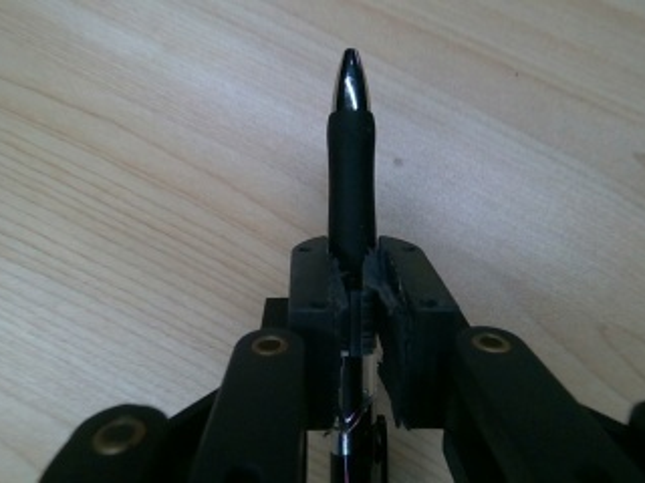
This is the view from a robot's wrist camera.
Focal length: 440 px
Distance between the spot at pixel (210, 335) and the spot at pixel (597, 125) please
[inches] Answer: 5.4 inches.
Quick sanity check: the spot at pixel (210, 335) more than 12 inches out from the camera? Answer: No.
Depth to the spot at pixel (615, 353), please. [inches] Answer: 5.0 inches.
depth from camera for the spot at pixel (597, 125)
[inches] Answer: 5.5 inches.
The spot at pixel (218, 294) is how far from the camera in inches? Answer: 5.1 inches.
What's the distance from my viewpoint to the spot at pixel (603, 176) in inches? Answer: 5.4 inches.
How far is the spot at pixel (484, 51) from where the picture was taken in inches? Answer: 5.7 inches.
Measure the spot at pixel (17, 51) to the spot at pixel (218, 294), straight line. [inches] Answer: 4.3 inches.
